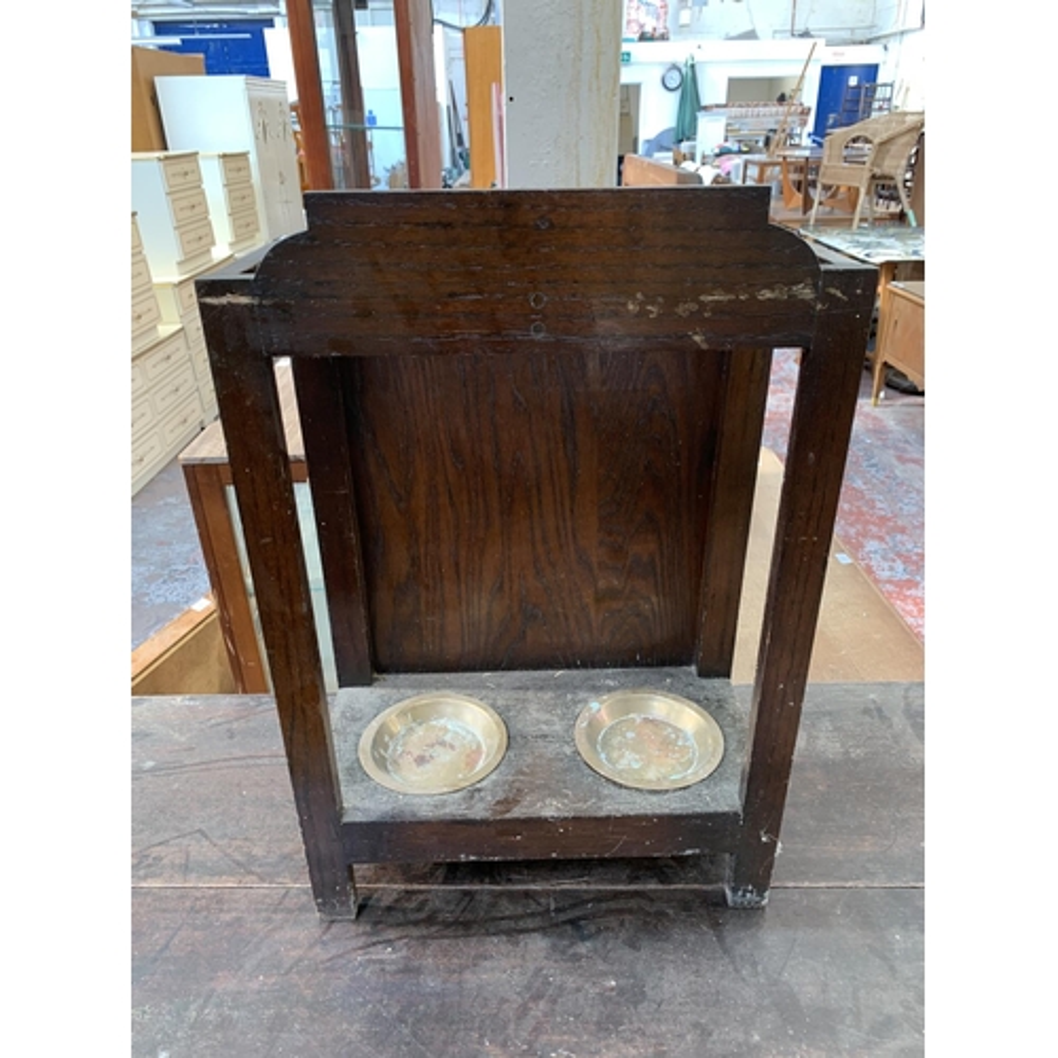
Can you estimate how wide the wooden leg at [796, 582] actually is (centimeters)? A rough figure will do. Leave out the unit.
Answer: 4
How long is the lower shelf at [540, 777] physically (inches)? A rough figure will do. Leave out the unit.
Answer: 15
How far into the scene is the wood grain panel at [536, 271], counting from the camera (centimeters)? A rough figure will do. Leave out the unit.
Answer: 81
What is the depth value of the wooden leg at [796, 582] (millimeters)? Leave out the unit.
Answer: 930
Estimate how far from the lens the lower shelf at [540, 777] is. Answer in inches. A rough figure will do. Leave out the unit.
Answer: 42
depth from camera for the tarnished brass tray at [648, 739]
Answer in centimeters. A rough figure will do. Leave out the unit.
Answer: 114
